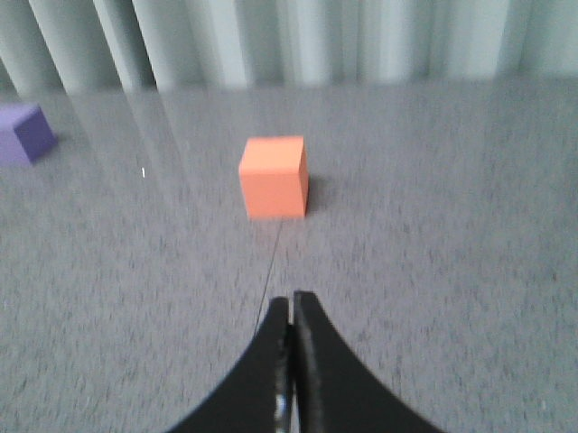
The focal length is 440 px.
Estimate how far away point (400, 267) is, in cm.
39.1
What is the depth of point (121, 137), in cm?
64.0
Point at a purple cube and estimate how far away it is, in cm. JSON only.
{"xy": [27, 137], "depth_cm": 58.8}
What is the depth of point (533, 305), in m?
0.348
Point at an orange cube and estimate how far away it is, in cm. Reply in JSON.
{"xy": [274, 175], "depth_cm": 42.7}
